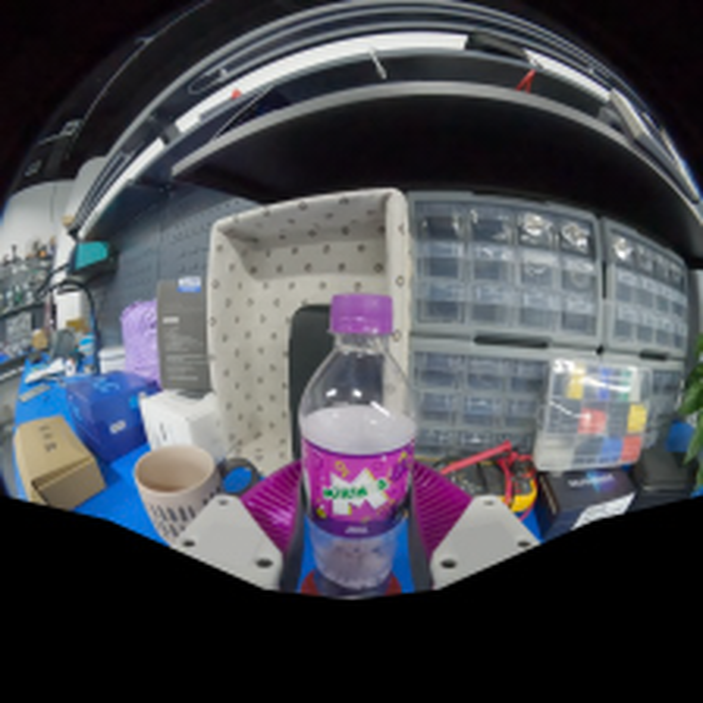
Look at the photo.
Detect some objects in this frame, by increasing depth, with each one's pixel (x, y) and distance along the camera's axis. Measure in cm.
1. beige mug: [174, 484]; 23.5 cm
2. clear plastic organizer box: [481, 265]; 29.1 cm
3. white box: [171, 418]; 31.3 cm
4. clear plastic organizer box: [472, 400]; 32.2 cm
5. polka dot fabric bin: [271, 262]; 36.7 cm
6. gray box: [180, 309]; 38.5 cm

